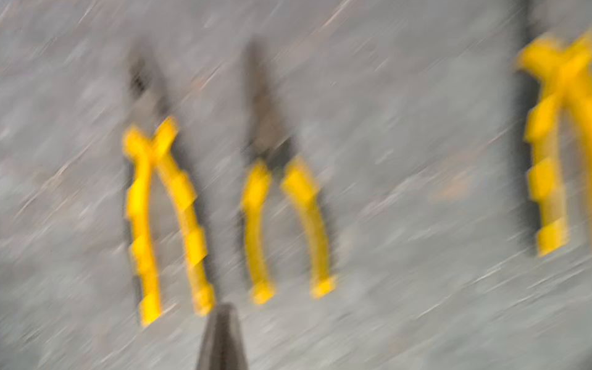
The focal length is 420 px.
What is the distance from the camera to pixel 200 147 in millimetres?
287

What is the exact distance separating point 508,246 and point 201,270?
0.648 feet

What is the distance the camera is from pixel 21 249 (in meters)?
0.27

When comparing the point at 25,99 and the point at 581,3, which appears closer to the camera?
the point at 25,99

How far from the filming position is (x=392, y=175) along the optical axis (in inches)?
11.61

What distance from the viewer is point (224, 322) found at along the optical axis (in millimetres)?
91

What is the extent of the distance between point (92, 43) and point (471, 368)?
1.086 ft

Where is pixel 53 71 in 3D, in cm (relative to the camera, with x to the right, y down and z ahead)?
(-18.0, -7.9, 28.5)

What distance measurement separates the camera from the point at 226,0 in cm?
29.9

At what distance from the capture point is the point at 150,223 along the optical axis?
279 millimetres

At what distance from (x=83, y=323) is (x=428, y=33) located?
11.84 inches

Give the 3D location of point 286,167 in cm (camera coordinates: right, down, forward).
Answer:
(-0.9, -1.0, 28.6)

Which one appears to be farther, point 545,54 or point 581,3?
point 581,3

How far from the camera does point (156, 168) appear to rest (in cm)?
27.8

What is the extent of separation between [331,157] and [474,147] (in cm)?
9.0

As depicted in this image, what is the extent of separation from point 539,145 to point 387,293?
12.6 cm

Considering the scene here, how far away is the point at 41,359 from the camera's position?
0.26 meters

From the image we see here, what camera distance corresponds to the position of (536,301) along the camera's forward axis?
0.29m

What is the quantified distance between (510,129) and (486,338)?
126mm

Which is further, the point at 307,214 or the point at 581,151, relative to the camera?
the point at 581,151

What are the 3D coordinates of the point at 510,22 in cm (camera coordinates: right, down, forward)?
(13.3, -9.5, 31.1)
